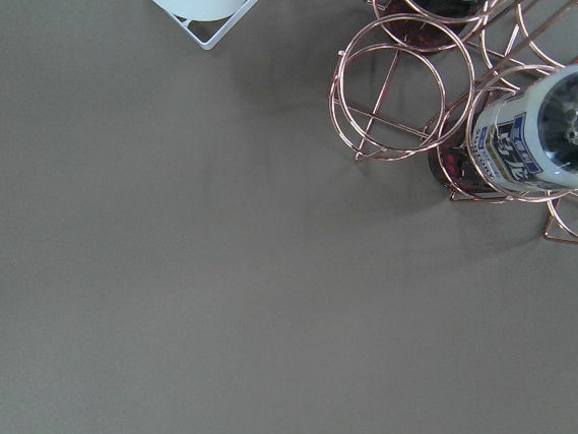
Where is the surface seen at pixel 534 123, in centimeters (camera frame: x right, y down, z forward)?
(12.6, -4.8, 24.1)

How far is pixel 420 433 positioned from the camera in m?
0.41

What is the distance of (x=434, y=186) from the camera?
0.41m

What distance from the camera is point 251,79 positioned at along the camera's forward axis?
0.41 meters

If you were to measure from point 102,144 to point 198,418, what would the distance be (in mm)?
250

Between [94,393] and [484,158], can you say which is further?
[94,393]

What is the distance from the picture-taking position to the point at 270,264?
409 millimetres

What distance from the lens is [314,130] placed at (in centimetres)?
40.7

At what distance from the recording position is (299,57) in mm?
406

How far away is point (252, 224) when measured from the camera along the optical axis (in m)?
0.41

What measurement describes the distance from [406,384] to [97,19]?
41.3 centimetres

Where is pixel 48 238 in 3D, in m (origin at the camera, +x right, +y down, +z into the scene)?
(-0.208, 0.018, 0.410)

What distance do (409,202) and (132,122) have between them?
0.25 m

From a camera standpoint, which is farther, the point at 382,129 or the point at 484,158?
the point at 382,129

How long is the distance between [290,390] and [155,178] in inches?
8.53

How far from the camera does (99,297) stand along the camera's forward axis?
41.0 centimetres

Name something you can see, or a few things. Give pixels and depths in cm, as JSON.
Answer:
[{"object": "basket", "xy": [378, 102], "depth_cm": 40.3}, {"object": "leaning tea", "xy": [553, 132], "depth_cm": 23.4}]
